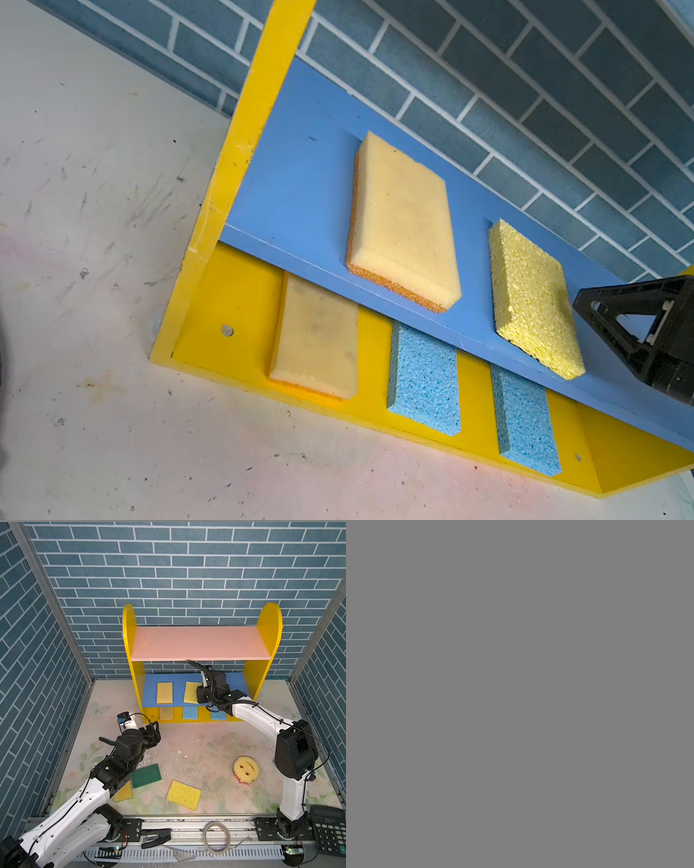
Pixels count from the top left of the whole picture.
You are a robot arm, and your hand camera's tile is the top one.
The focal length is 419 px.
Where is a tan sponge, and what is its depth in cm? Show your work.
Location: (315, 336)
Opposite edges: (279, 330), (357, 343)
Size in the image = sqrt((357 - 279)^2 + (343 - 330)^2) = 79 px
Real size: about 6.8 cm
Distance = focal length * real size / size in the image = 419 * 6.8 / 79 = 36.1 cm
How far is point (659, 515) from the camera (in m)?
0.574
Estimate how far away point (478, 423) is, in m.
0.440
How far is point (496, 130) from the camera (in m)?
0.516
